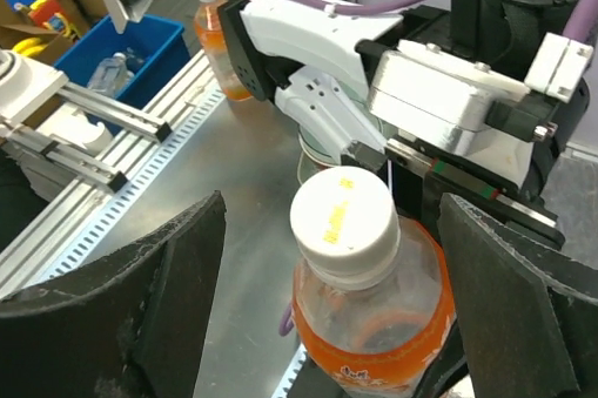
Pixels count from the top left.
the white cap located at x=344, y=218 span across (cm) = 2.8
the bottle located at x=373, y=296 distance from the white cap located at x=344, y=218 (cm) = 3.5
distance camera to the white cap located at x=344, y=218 (cm) = 12.6
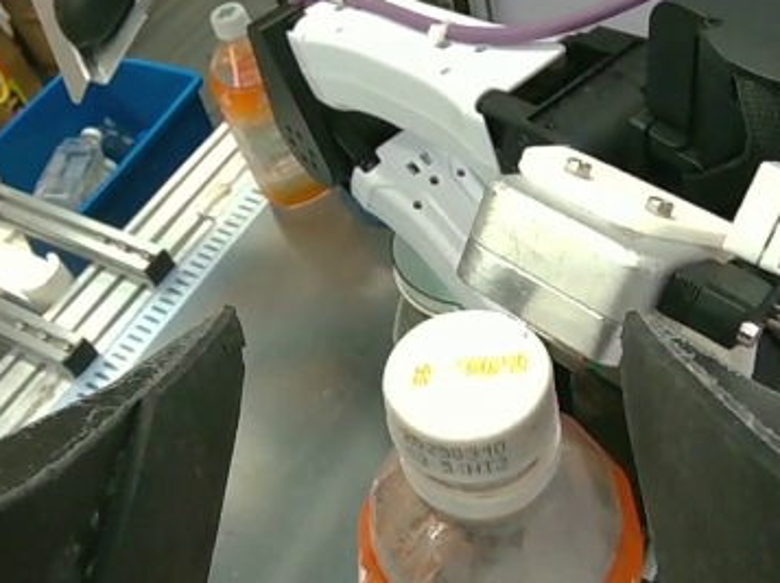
the white cap located at x=470, y=378 distance from the orange bottle located at x=237, y=84 (cm) = 63.1
distance camera to the orange bottle located at x=237, y=84 (cm) = 73.3
